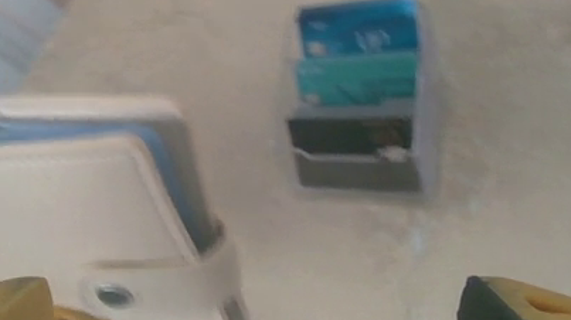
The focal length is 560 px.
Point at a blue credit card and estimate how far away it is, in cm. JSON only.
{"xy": [379, 24], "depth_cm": 37.6}
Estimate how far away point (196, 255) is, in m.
0.152
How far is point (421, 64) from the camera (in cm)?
35.4
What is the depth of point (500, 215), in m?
0.338
